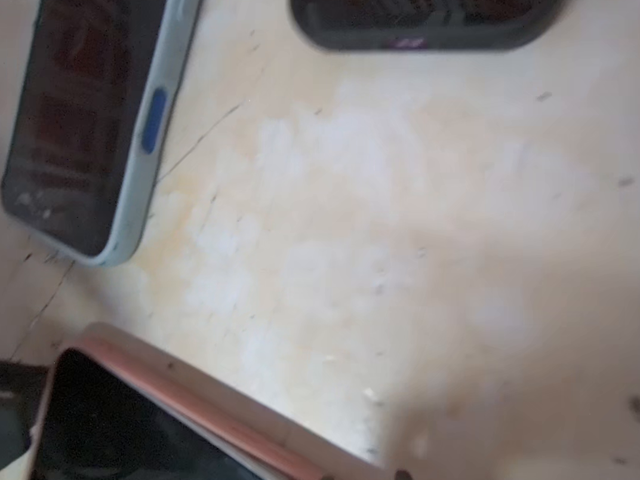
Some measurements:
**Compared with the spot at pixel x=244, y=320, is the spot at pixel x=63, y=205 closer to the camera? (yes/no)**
No.

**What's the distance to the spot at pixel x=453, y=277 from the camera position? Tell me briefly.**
Maybe 102 mm.

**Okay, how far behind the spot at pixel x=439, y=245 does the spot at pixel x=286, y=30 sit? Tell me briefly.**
30 mm behind.

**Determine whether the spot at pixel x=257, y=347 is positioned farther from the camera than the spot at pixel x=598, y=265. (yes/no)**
Yes.

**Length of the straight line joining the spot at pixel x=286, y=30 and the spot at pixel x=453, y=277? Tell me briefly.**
Close to 90 mm.

